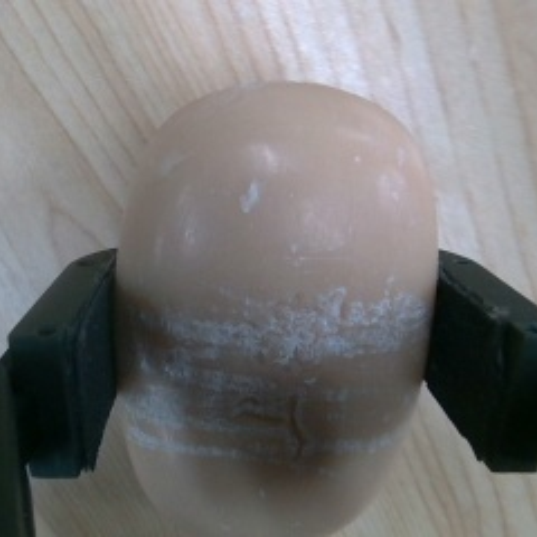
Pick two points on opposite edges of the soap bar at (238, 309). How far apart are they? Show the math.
Physical size ≈ 5.1 cm
Edge pixels: (117, 309), (430, 309)
Size in the image = 430 − 117 = 313 px
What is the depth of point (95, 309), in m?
0.075
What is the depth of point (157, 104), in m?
0.098
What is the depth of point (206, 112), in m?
0.072
